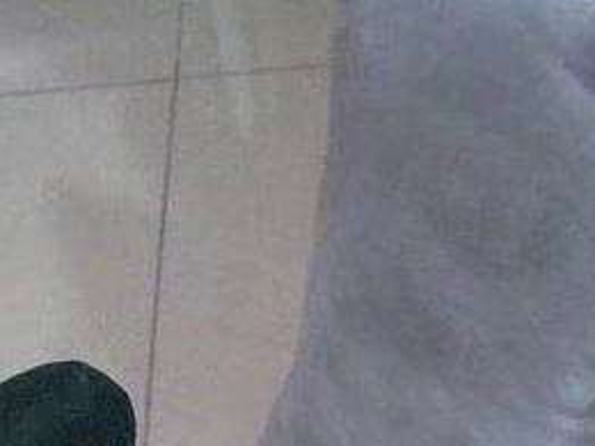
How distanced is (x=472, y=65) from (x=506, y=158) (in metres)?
0.047

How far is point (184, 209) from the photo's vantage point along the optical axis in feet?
2.957

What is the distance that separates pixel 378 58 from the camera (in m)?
0.482

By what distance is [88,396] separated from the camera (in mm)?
94

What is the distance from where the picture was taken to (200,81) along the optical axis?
104.7 centimetres

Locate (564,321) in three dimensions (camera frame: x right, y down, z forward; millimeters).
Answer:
(131, 48, 446)

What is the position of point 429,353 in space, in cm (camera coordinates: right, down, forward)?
(7.2, 7.1, 49.8)

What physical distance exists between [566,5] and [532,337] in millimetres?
157

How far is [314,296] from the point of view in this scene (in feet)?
1.877

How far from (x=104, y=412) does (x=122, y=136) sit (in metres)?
0.909

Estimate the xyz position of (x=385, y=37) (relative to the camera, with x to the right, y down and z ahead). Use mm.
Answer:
(45, -91, 478)

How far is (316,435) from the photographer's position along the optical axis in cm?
60.4

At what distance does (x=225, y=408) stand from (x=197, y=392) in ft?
0.094

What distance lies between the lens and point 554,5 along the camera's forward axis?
0.419m

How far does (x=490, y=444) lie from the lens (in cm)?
49.6

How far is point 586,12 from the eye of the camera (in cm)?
41.1

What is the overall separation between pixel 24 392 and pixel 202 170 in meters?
0.853
